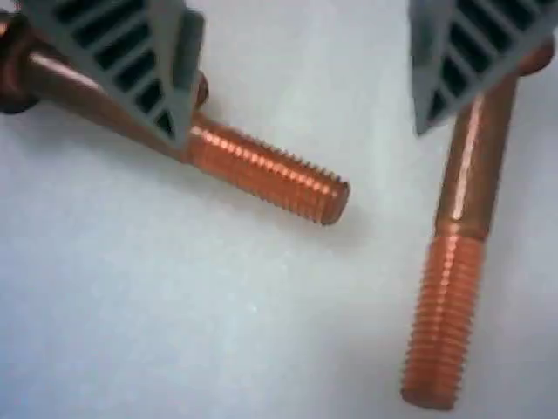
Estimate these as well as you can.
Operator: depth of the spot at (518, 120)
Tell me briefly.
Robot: 5.8 in.
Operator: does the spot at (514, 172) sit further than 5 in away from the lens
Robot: yes
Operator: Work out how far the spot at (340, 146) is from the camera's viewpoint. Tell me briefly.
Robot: Estimated at 5.9 in.
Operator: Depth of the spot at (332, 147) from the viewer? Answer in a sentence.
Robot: The spot at (332, 147) sits about 5.9 in away.
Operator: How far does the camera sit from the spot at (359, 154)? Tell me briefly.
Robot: 6.0 in or so.
